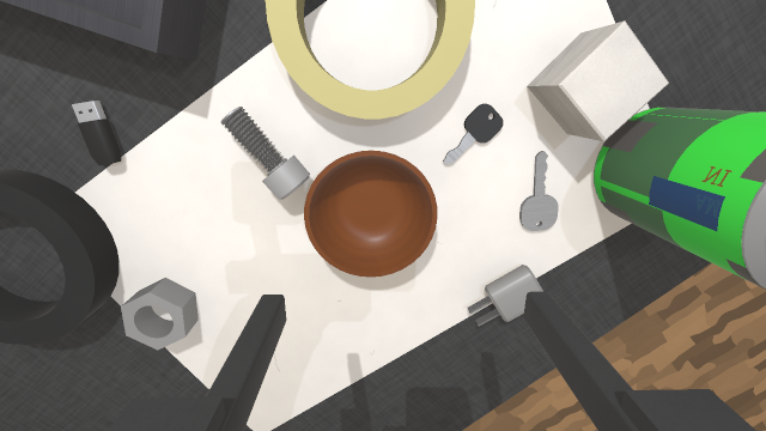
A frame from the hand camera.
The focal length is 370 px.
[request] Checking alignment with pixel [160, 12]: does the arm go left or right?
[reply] Left
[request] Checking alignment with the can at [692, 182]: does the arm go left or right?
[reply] Right
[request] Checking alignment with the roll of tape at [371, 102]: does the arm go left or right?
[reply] Left
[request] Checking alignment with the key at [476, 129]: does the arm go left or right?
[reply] Right
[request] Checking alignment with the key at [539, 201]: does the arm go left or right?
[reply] Right
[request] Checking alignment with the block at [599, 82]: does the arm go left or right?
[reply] Right
